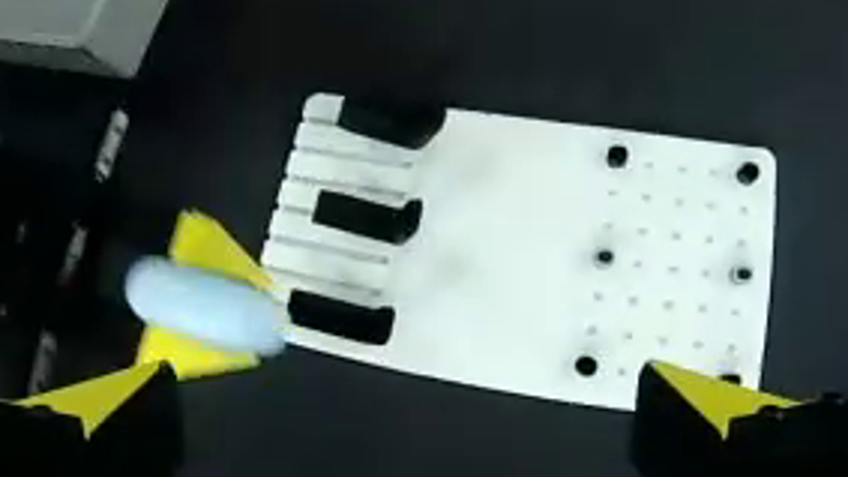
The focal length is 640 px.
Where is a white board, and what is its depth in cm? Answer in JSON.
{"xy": [507, 298], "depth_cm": 33.9}
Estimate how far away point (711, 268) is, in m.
0.32
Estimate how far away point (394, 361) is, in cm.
33.8
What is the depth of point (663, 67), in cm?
37.8
